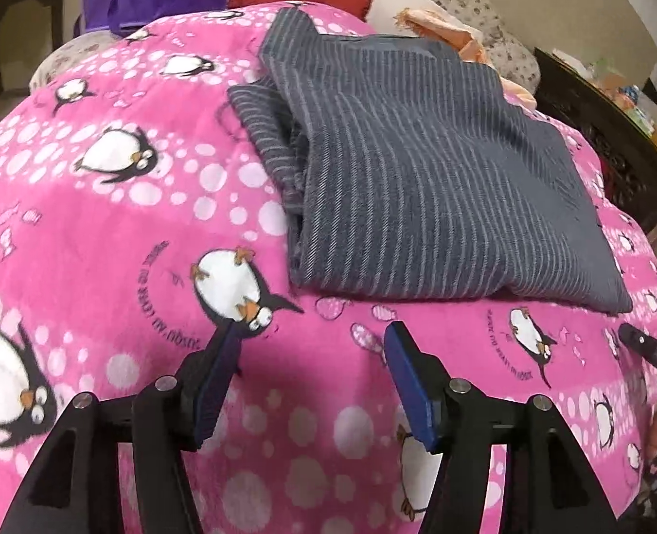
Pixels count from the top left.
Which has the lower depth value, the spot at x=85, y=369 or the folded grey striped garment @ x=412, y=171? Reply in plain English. It's the spot at x=85, y=369.
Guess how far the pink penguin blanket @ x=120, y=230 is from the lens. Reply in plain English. Approximately 4.7 inches.
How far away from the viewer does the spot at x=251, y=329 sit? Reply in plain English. Around 4.8 inches.
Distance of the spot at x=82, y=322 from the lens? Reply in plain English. About 3.6 inches.
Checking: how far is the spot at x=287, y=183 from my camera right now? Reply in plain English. Estimated at 6.5 inches.
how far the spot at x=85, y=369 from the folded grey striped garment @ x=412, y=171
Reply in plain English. 7.1 inches or so.
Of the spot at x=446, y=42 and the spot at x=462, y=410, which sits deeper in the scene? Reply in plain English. The farther one is the spot at x=446, y=42.
